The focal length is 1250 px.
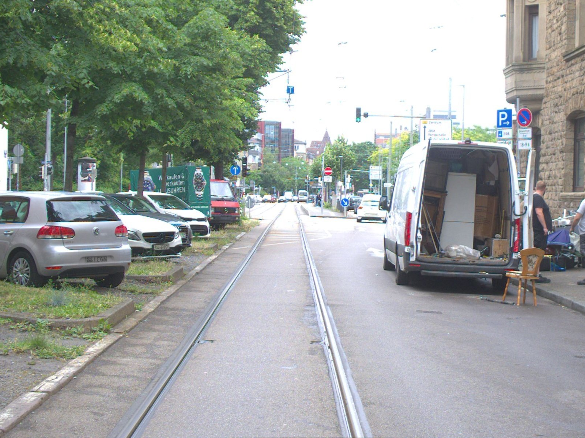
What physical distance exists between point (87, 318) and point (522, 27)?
977 inches

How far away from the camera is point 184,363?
37.9ft

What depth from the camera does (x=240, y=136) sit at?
132ft

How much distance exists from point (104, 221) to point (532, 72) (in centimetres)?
1894

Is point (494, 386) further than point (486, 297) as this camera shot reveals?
No

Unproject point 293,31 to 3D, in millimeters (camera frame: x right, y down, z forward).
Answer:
(23, -7158, 48084)

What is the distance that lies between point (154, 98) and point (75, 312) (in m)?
7.59

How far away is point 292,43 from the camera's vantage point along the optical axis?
49414 mm

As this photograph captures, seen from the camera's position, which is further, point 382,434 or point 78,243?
point 78,243

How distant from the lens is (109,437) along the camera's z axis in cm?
804

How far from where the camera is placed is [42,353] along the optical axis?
11066 mm

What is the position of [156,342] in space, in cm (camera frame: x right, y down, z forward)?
(-140, 126, 1291)

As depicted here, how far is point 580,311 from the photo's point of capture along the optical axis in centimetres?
1893

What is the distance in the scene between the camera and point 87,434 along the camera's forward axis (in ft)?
26.1

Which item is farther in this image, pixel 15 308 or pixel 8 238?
pixel 8 238

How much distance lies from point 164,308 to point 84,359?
5.15 meters

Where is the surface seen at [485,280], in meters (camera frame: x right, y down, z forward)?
(3.22, 1.02, 20.85)

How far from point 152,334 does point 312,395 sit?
4.28m

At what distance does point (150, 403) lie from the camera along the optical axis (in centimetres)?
928

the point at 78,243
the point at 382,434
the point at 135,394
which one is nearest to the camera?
the point at 382,434

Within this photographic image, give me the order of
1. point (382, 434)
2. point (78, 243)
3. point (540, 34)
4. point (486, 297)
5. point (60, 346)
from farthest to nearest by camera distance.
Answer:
1. point (540, 34)
2. point (486, 297)
3. point (78, 243)
4. point (60, 346)
5. point (382, 434)

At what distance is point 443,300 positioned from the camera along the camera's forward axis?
63.8 ft

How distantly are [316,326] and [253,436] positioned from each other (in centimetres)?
671
